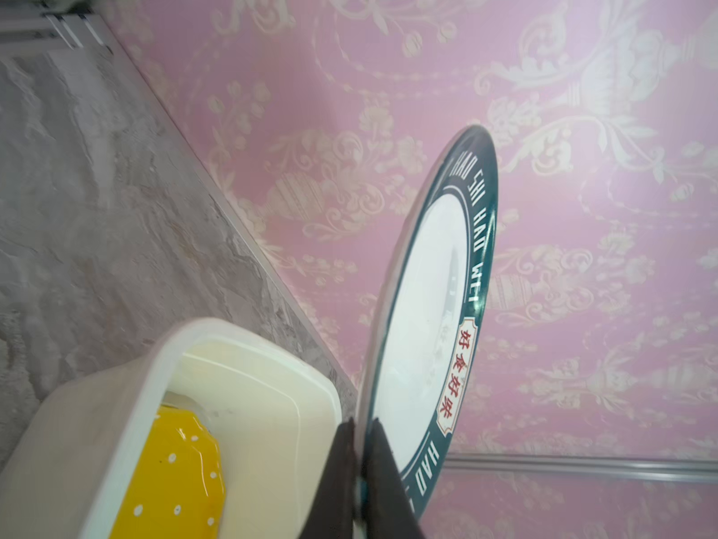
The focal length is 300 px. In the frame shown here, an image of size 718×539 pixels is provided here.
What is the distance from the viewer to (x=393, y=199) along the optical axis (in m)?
0.469

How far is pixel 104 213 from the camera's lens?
0.333m

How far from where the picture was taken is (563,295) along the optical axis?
52.0 centimetres

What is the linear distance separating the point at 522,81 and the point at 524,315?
37.5 cm

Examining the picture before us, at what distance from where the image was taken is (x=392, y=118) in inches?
15.81

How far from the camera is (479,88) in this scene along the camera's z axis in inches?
14.32

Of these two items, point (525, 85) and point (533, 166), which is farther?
point (533, 166)

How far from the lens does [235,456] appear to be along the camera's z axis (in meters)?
0.366

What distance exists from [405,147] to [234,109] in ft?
0.818

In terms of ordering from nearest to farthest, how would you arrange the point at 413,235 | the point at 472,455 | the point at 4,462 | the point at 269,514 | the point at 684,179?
the point at 413,235 < the point at 4,462 < the point at 269,514 < the point at 684,179 < the point at 472,455

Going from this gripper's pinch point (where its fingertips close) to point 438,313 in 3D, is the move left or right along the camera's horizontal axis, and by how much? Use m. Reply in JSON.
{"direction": "right", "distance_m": 0.049}

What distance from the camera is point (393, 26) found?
342 millimetres

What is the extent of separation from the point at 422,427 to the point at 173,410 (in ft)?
0.892

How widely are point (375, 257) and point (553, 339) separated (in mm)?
379

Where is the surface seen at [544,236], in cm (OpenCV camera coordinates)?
(28.6, -4.7, 46.2)

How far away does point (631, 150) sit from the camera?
37.4 centimetres

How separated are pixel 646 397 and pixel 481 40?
2.422 ft

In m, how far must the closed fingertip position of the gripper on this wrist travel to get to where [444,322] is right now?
0.120

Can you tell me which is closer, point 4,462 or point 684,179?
point 4,462

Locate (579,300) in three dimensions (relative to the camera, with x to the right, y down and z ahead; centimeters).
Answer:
(38.1, 4.9, 51.9)

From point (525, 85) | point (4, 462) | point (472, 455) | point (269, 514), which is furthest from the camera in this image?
point (472, 455)

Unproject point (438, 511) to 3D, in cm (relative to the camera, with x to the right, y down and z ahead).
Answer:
(23.0, 65.3, 88.1)

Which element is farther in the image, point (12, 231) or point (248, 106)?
point (248, 106)

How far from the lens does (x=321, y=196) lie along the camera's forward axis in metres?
0.489

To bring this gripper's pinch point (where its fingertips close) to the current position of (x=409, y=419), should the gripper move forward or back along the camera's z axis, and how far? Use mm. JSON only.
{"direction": "forward", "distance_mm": 74}

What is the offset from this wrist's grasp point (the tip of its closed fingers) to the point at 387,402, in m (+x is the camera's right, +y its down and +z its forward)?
(0.014, 0.013, 0.058)

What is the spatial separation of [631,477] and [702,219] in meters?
0.695
